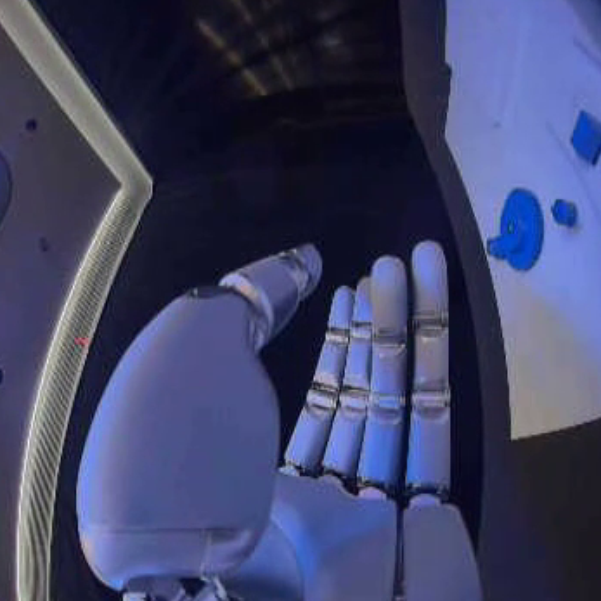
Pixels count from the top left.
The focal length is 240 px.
1. So how far away from us is the spot at pixel x=85, y=331 in this picture, in millimeters? No need to be exact. Leave out the unit.
1028
2. Could you estimate how far the spot at pixel x=73, y=205 is from the camera, in millimeters? No need to be exact. Leave out the unit.
1014
3. Looking at this photo, what's the depth of the spot at pixel x=80, y=168, in millimeters? No need to be exact. Leave out the unit.
1039
4. checking depth order, the spot at pixel x=66, y=264 or the spot at pixel x=99, y=203 nearer the camera?
spot at pixel x=66, y=264
